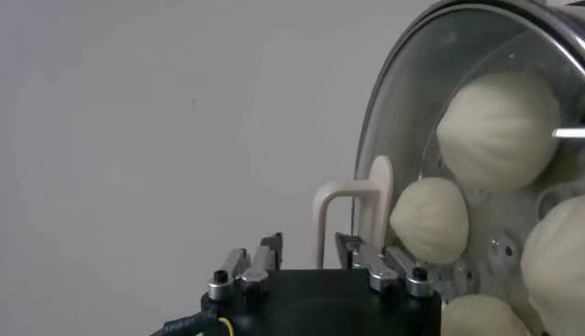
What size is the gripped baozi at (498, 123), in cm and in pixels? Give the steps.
Real span ≈ 7.3 cm
Endpoints: (498, 73), (498, 189)
Span in the image = 189 − 73 = 116 px
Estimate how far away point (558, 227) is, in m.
0.122
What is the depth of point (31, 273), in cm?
54.7
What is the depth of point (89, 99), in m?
0.525
